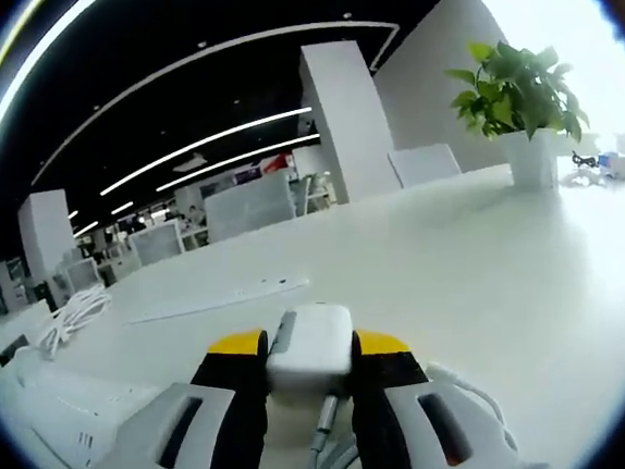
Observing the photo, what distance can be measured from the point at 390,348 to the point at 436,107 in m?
2.439

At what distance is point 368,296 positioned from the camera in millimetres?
207

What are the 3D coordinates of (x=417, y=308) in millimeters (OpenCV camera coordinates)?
(84, 59, 165)

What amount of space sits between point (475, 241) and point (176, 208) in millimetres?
5119

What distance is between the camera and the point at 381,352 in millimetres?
88

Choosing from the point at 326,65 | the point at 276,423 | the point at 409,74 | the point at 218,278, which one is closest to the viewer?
the point at 276,423

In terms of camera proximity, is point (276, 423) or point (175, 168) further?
point (175, 168)

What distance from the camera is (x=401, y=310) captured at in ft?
0.557

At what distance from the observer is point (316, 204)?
2495 mm

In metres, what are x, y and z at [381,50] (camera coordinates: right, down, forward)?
(0.836, -2.191, 2.017)

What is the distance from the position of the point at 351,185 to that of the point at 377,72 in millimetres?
1701

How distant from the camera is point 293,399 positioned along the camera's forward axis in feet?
0.276

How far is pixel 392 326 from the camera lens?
0.153 m

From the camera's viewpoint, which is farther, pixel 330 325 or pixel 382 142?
pixel 382 142

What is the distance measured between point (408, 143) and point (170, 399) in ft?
9.895

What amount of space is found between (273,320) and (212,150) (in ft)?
15.426

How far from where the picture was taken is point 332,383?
0.265 ft

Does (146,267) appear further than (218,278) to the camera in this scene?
Yes

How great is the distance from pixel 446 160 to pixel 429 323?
128.9 cm

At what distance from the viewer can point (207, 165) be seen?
4.186m

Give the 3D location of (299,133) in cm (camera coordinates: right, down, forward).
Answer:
(-24.2, -199.8, 425.5)

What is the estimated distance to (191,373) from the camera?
0.467 ft

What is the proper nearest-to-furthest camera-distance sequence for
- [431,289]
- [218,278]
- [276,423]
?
[276,423] → [431,289] → [218,278]
